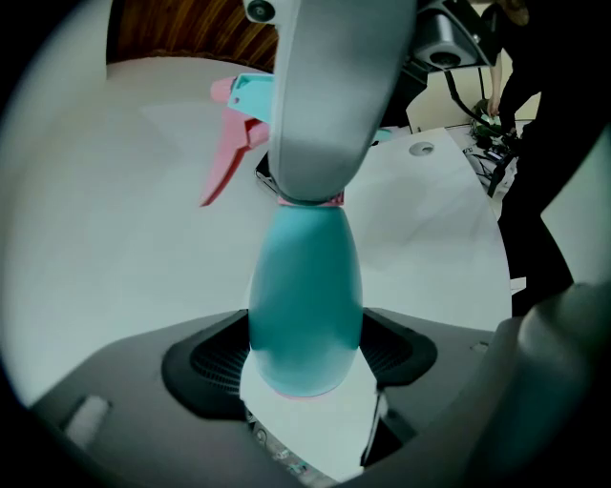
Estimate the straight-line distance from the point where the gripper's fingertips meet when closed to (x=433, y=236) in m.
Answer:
0.231

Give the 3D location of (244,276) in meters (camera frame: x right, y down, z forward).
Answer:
(-0.492, 0.298, 1.117)

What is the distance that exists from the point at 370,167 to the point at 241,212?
3.438 feet

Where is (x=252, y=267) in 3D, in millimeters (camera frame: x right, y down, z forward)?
(-443, 227, 1174)

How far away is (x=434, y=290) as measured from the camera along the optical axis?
16.1 centimetres

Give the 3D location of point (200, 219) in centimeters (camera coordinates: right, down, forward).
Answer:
(-73.9, -15.0, 88.3)

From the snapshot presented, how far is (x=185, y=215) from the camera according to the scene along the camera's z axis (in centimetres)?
80.8

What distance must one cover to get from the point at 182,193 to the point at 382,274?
118.6 centimetres

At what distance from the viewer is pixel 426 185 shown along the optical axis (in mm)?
235

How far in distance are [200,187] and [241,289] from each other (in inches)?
33.45

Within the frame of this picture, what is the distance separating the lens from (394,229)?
245 mm

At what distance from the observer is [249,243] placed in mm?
1168

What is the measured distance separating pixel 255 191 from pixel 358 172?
3.539 feet

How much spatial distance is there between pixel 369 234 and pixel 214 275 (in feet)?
3.499

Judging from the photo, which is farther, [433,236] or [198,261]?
[198,261]

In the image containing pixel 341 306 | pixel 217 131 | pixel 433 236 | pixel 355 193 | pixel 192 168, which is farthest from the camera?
pixel 217 131

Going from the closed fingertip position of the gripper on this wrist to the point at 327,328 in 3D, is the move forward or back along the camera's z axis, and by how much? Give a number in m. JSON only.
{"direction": "back", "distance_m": 0.054}

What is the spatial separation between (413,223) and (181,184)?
4.068 ft

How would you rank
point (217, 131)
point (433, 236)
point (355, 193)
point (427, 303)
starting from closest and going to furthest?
point (427, 303), point (433, 236), point (355, 193), point (217, 131)

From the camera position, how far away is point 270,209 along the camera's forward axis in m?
1.352

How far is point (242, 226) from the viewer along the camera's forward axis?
1134mm

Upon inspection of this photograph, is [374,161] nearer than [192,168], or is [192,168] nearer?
[374,161]

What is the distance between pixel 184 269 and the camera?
2.582 ft

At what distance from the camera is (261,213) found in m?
1.271

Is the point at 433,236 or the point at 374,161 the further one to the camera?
the point at 374,161

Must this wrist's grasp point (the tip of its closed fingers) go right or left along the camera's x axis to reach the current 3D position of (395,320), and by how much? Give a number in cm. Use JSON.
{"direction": "right", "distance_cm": 3.7}

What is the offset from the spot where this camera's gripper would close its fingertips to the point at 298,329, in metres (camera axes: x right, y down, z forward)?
(-0.011, -0.015, -0.054)
